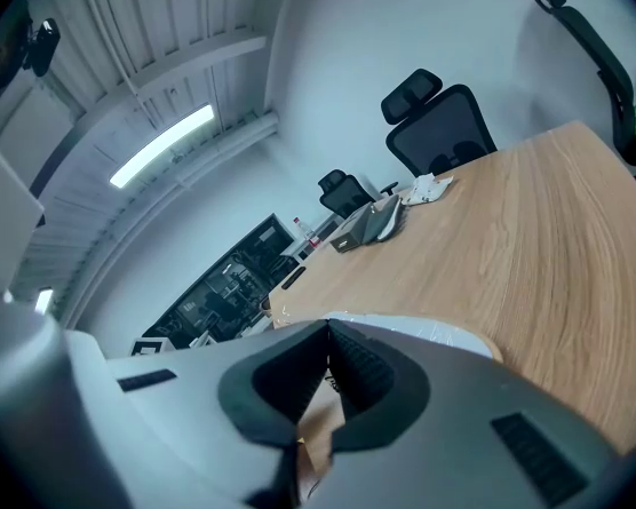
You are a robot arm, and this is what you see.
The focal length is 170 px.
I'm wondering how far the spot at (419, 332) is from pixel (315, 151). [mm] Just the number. 2573
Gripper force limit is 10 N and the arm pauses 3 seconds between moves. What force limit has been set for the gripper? 10 N
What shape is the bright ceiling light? It is a long, thin rectangle.
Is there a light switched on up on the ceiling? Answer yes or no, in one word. Yes
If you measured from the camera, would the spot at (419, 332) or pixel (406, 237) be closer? spot at (419, 332)
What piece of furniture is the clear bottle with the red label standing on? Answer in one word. Table
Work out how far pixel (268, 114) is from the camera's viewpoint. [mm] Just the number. 2169
